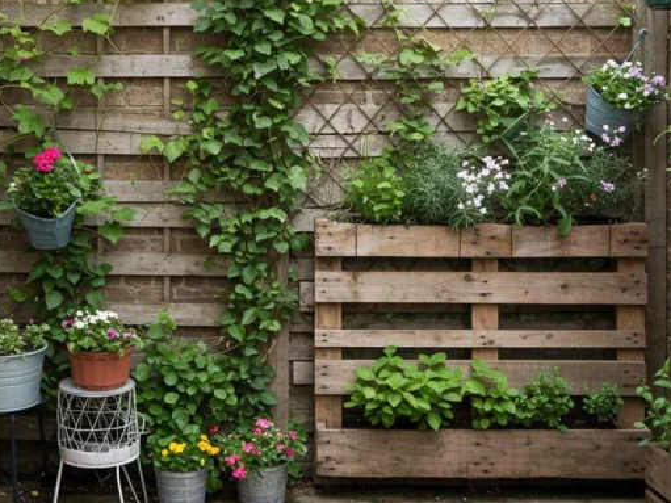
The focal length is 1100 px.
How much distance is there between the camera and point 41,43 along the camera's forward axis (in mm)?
4638

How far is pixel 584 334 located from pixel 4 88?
8.86 feet

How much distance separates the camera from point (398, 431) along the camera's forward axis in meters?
4.69

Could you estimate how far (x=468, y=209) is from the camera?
4.63 m

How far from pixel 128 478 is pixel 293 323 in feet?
3.16

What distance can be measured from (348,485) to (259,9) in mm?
2069

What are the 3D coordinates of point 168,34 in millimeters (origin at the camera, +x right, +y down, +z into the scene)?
(-716, -931, 4662)

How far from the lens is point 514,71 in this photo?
4.82 meters

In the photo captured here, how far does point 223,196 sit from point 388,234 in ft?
2.36

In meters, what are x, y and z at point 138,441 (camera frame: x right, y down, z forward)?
(-0.80, 0.77, 4.46)

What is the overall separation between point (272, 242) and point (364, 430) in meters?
0.88

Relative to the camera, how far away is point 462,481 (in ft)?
15.7

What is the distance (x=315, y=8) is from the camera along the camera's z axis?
15.1ft

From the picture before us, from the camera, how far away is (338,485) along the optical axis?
482cm

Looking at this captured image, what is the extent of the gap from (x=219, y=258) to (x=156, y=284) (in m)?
0.30

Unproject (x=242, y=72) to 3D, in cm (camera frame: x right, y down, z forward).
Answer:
(-39, -75, 457)

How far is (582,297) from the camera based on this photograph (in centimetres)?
478

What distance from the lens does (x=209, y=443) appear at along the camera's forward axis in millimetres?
4511
